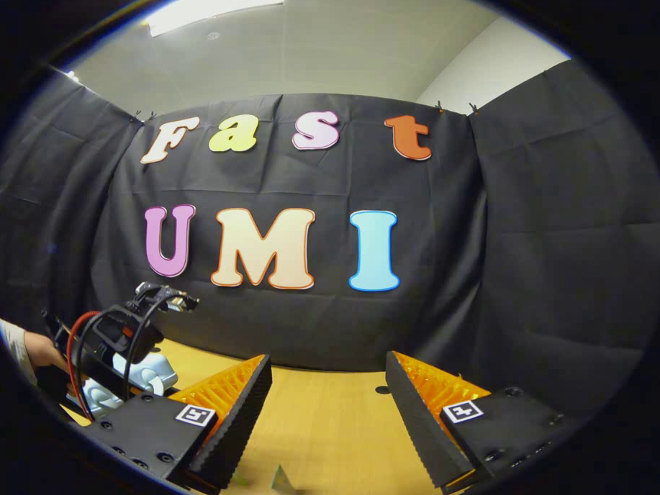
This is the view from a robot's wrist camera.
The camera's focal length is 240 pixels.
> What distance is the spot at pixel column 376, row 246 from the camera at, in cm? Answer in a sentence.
I'd estimate 75.9 centimeters.
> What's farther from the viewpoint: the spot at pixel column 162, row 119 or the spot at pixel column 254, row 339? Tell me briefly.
The spot at pixel column 162, row 119, I'd say.
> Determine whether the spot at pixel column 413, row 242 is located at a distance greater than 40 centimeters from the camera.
yep
